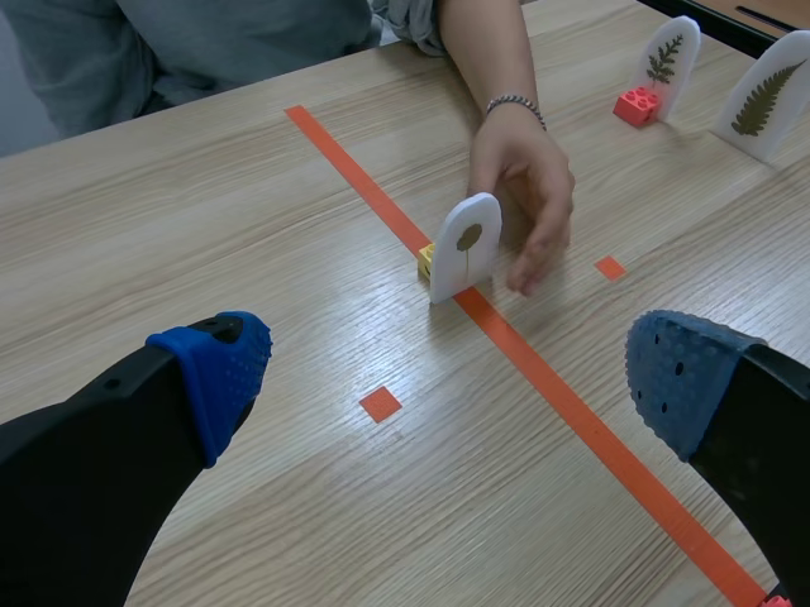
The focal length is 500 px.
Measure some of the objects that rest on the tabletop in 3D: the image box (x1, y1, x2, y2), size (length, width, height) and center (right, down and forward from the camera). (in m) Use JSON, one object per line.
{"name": "white plant card", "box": [430, 193, 502, 304], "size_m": [0.050, 0.016, 0.079], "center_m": [0.040, -0.033, 0.335]}

